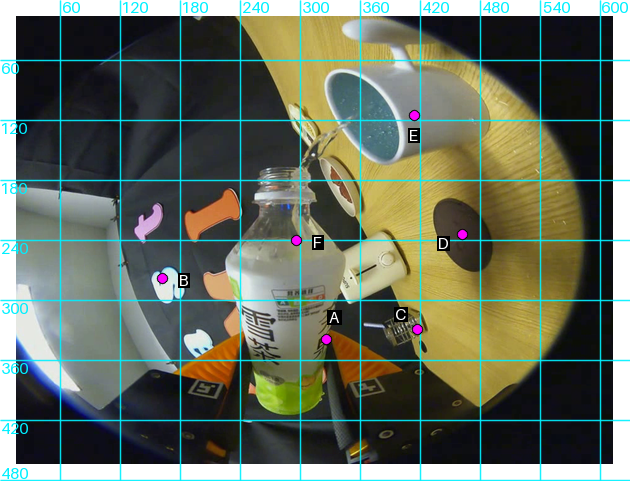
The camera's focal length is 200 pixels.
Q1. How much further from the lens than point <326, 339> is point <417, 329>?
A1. 33.2 cm

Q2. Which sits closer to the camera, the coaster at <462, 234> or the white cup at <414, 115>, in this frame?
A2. The white cup

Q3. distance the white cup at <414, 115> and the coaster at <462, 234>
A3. 18.7 cm

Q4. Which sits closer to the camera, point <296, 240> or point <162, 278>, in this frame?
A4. Point <296, 240>

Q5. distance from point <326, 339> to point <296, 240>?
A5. 6.9 cm

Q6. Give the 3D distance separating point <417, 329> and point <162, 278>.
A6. 114.0 cm

